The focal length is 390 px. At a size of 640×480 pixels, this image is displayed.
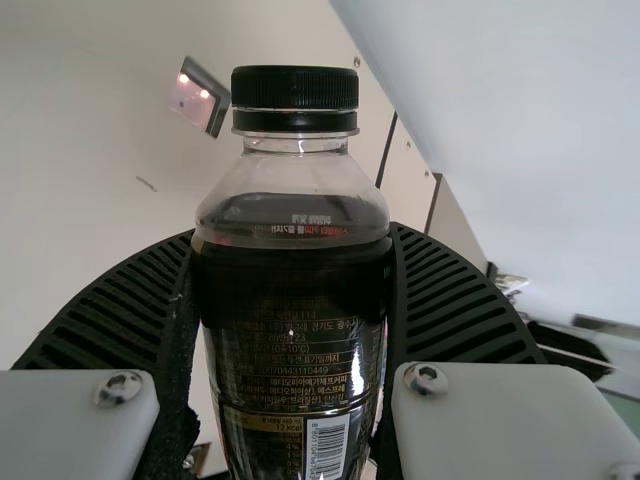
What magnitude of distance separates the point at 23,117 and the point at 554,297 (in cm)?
178.8

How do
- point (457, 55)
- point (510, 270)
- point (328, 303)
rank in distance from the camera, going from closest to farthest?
point (328, 303) < point (457, 55) < point (510, 270)

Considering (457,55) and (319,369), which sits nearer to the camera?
(319,369)

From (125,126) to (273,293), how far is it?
0.29 meters

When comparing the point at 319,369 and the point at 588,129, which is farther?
the point at 588,129

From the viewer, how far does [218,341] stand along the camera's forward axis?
0.358 feet

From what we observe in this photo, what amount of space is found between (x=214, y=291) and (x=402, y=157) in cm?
72.7

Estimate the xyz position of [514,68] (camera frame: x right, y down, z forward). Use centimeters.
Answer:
(29.0, -24.7, 57.7)

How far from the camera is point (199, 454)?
1.375ft

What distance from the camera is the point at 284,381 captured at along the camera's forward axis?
0.10m

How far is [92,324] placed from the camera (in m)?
0.09

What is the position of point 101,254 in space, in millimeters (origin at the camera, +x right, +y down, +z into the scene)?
(-179, 17, 318)

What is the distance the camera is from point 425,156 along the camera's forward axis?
2.900 feet

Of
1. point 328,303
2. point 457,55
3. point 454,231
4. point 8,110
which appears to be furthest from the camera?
point 454,231

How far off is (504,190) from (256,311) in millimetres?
948

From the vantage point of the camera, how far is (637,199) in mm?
800

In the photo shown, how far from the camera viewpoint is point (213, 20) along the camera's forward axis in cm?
38.3

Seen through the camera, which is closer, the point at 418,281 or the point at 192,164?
the point at 418,281

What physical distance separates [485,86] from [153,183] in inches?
21.04

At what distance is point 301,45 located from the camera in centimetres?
49.8

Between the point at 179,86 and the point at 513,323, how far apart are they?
36.1 cm

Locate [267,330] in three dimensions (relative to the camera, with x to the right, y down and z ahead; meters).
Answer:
(-0.014, 0.025, 0.101)

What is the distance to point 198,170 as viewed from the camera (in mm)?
389
